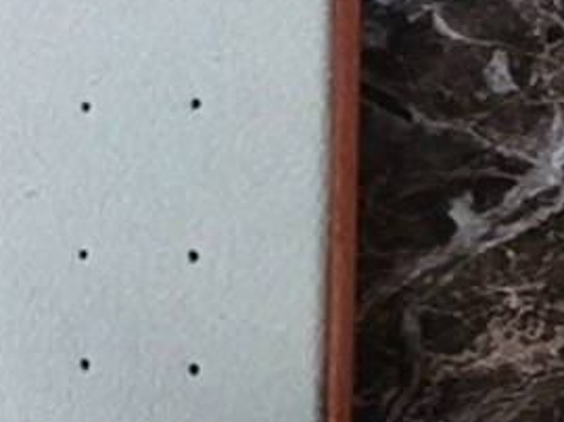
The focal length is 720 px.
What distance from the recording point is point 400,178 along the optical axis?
0.108 m

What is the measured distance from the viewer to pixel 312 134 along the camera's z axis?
0.283 ft

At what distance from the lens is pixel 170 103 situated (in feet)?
0.288

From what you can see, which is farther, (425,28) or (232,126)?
(425,28)

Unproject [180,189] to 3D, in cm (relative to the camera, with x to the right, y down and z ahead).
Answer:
(-1.2, -0.3, 8.7)

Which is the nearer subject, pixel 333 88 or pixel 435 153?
pixel 333 88

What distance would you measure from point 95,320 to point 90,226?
12 millimetres

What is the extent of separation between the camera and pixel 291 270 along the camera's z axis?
8.6 cm

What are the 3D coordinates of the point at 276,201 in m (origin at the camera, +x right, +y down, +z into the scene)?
(-0.001, -0.001, 0.087)

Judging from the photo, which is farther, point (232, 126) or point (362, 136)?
point (362, 136)

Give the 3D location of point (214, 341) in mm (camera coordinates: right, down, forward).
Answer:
(-8, 16, 87)

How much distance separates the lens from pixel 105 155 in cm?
8.8

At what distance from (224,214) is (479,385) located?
5.0cm

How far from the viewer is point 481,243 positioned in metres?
0.107

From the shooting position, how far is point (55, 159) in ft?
0.291

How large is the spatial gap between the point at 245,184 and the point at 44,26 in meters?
0.034

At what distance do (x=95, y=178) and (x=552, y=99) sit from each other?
0.228 feet

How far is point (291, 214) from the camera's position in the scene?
8.6 cm

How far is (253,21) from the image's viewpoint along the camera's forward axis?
8.7cm

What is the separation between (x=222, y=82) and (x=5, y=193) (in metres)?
0.032
